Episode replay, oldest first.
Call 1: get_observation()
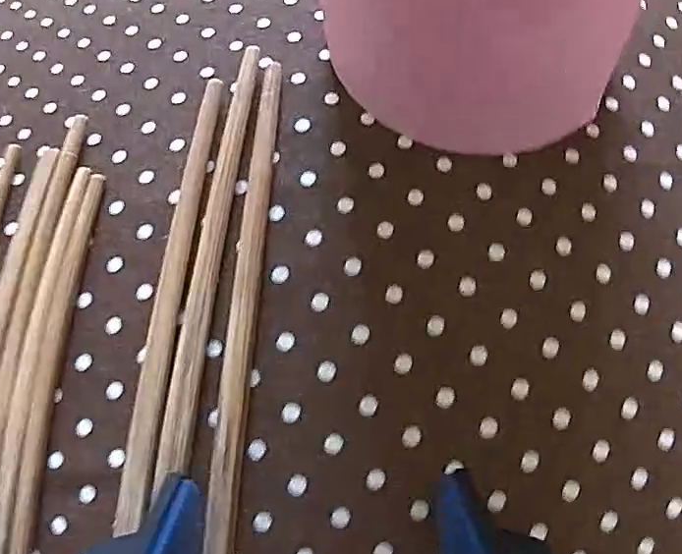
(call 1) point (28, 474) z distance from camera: 12.2 cm
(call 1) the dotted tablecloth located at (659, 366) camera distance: 12.3 cm
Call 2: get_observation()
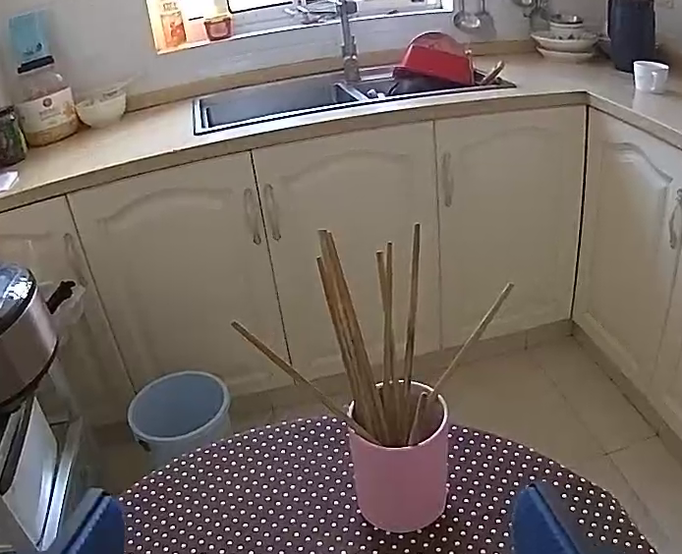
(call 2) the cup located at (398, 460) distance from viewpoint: 44.0 cm
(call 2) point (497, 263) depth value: 159.5 cm
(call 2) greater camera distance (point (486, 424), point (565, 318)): point (565, 318)
